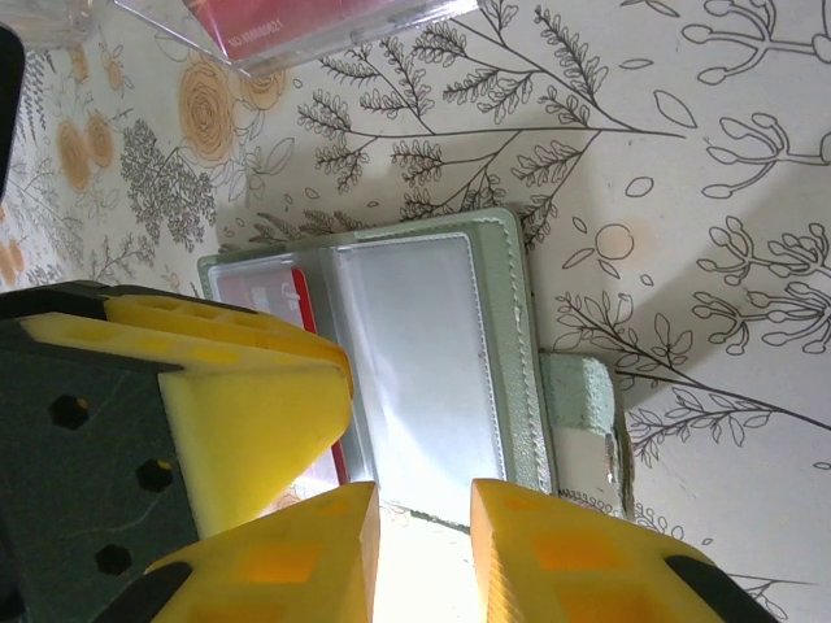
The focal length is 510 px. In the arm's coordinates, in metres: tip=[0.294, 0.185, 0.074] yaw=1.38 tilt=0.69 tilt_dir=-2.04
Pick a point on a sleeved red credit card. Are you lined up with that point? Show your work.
Sleeved red credit card: at (247, 26)
Spot straight below the gripper: (563, 392)
Error right in the picture ≈ -0.104 m
Error up in the picture ≈ 0.106 m
Picture right, in the arm's axes = (cos(yaw), sin(yaw)) = (cos(1.38), sin(1.38)) = (0.190, 0.982)
Picture up, in the arm's axes = (-sin(yaw), cos(yaw)) = (-0.982, 0.190)
Move = error right × picture right + error up × picture up = -0.104 × (0.190, 0.982) + 0.106 × (-0.982, 0.190) = (-0.124, -0.082) m
New position = tip + move = (0.294, 0.185) + (-0.124, -0.082) = (0.170, 0.103) m
Length of the move = √((-0.124)² + (-0.082)²) = 0.149 m
Lined up (within 0.02 m)? 0.149 ≥ 0.02, so no
